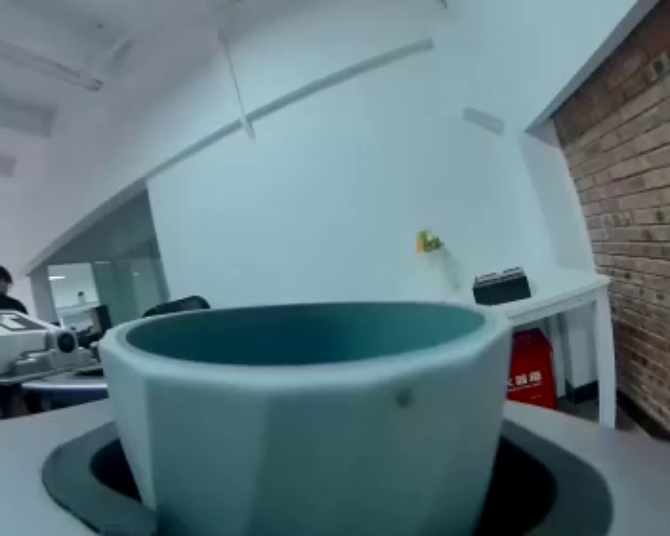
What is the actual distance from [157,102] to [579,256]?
294.6cm

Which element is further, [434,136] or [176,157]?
[176,157]

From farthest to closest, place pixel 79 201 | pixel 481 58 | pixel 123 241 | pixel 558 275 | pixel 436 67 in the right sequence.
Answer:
pixel 123 241
pixel 79 201
pixel 436 67
pixel 481 58
pixel 558 275

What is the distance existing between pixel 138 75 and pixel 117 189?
104.7cm

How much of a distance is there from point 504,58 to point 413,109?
0.541 m

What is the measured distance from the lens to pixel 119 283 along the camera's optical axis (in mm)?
3164

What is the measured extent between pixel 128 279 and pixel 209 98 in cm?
256.1

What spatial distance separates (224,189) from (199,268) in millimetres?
585

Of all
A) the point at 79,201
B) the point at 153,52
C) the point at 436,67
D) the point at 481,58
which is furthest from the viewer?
the point at 79,201

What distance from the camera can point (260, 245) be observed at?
5.757 ft

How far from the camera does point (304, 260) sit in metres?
1.684

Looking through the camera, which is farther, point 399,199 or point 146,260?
point 146,260

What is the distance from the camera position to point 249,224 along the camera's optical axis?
1762mm

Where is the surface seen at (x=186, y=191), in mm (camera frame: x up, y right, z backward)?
(544, -1081, -1881)

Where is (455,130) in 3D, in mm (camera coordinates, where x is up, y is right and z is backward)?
(718, 648, -1370)

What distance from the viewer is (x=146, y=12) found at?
1491mm

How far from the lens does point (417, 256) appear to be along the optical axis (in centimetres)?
150.8

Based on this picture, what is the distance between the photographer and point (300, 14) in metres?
1.454

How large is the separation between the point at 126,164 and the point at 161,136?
46.1cm

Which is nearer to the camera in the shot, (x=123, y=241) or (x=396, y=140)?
(x=396, y=140)

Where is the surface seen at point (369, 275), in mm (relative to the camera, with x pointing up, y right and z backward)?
(-44, 190, -1591)

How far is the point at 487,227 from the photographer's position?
139.2 cm

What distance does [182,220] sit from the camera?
1.916m
